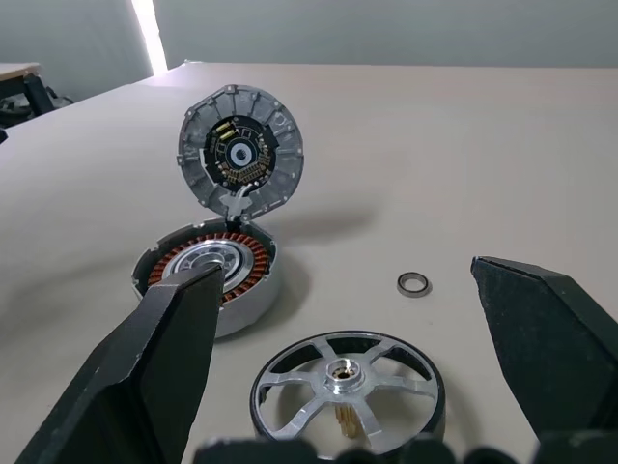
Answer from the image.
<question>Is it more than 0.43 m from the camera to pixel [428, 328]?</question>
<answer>no</answer>
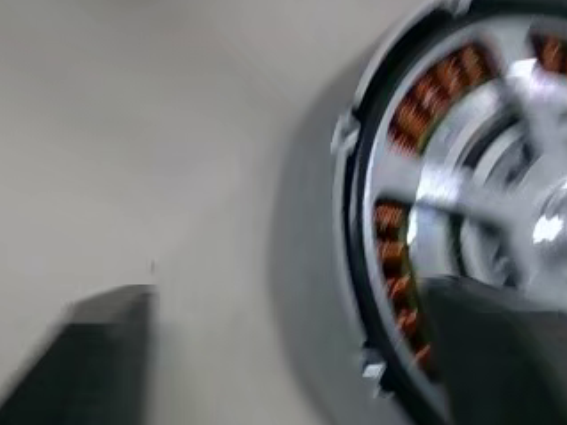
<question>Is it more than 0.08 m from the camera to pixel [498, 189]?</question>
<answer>yes</answer>
